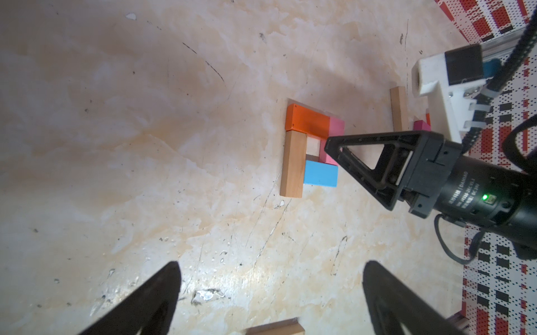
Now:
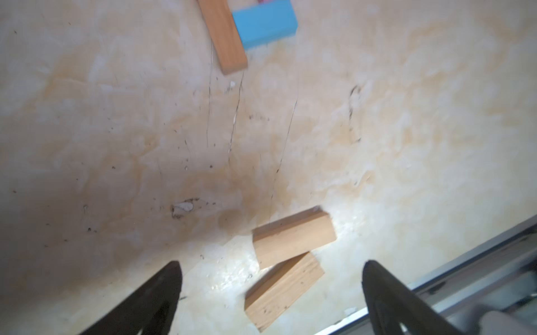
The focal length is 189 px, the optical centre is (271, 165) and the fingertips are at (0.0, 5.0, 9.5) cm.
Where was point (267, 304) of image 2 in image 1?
out of view
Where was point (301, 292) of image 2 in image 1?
out of view
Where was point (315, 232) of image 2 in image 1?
out of view
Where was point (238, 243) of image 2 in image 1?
out of view
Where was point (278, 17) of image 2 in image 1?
[329, 176]
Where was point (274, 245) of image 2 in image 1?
out of view
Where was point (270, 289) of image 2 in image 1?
out of view
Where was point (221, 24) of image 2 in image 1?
[297, 163]
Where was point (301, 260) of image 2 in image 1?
out of view
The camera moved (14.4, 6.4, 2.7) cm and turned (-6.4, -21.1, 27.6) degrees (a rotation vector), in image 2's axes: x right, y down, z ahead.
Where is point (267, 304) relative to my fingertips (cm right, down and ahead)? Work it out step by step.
Match in image 1: out of view, so can't triangulate
Estimated depth ~ 16.6 cm
Right of the camera ~ -0.4 cm
Down from the camera ~ 11.4 cm
Offset = (right, down, depth) - fingertips = (-0.4, 11.4, 16.6) - (0.0, 5.0, 9.5) = (-0.4, 6.4, 7.1) cm
Would the fingertips close on that exact spot? no
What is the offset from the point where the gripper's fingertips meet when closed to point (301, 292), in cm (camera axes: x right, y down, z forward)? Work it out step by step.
Match in image 1: out of view, so can't triangulate
Estimated depth ~ 17.0 cm
Right of the camera ~ 2.7 cm
Down from the camera ~ 10.7 cm
Offset = (right, down, depth) - fingertips = (2.7, 10.7, 17.0) - (0.0, 5.0, 9.5) = (2.7, 5.7, 7.5) cm
Would the fingertips close on that exact spot? no
